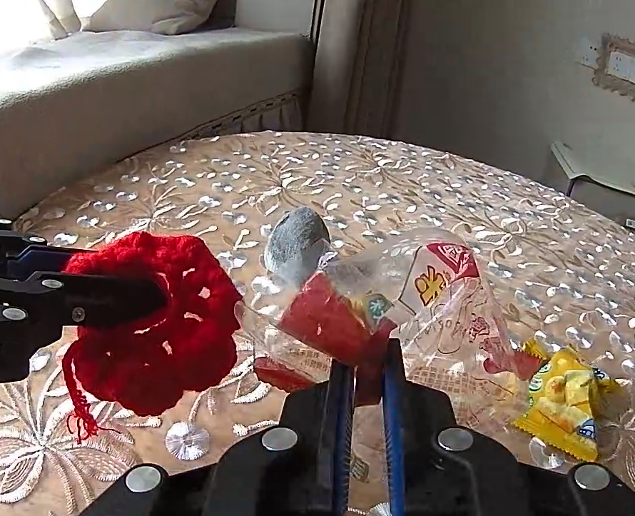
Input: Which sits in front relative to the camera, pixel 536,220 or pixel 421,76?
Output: pixel 536,220
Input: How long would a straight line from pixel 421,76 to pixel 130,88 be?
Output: 109.1 cm
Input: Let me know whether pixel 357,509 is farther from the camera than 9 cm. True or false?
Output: true
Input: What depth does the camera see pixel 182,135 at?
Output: 63.9 cm
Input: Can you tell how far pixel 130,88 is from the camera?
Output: 51.2 cm
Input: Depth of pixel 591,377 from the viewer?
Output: 21.2 cm
